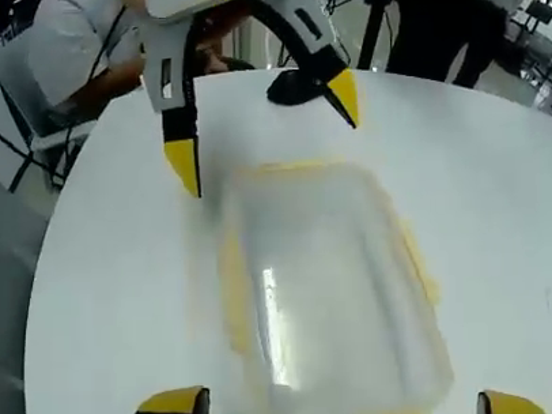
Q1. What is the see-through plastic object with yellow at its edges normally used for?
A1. It is normally used for holding or storing things.

Q2. The surface at column 381, row 128 is less than 15 centimeters from camera, true? (Y/N)
A2. N.

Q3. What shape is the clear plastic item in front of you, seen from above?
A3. Rectangular with rounded corners

Q4. So how far away from us is the surface at column 101, row 240 in this picture? Report lengths in centimeters. Leave out the unit.
A4. 26.4

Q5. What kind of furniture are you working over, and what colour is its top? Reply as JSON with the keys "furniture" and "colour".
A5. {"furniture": "table", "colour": "white"}

Q6. Please determine whether the surface at column 328, row 347 is closer to the camera than the surface at column 284, row 226. (Y/N)
A6. Y.

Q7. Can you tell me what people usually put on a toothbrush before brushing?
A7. Toothpaste

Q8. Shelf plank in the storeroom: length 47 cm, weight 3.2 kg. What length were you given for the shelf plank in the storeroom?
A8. 47 cm

Q9. Estimate the distance from the camera to the spot at column 539, row 219. Report lengths in centimeters. Leave out the unit.
A9. 26.5

